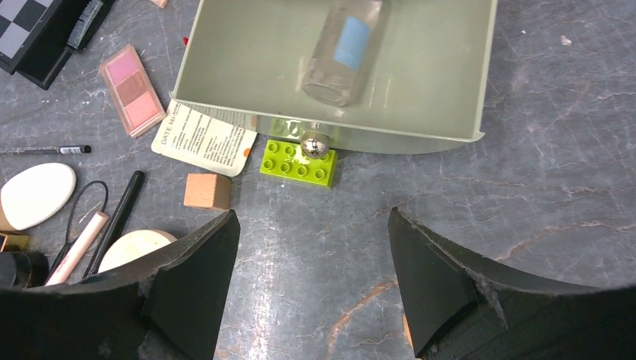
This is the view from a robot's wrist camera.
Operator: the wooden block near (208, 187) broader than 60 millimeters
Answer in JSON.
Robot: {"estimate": false}
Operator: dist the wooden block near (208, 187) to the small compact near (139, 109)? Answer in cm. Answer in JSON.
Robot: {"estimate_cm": 13.5}
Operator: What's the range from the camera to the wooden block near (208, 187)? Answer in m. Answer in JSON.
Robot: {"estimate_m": 0.287}
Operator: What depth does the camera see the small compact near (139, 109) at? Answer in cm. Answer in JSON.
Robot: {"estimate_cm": 34.3}
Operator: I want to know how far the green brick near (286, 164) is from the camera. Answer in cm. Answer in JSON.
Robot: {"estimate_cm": 28.5}
